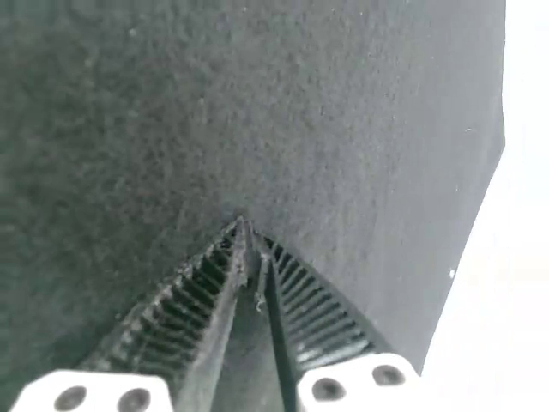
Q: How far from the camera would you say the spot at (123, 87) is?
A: About 9.4 cm.
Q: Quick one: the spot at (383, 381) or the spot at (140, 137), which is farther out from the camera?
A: The spot at (140, 137).
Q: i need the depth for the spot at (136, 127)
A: About 9.9 cm.
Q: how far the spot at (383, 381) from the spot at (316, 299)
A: About 2.5 cm.
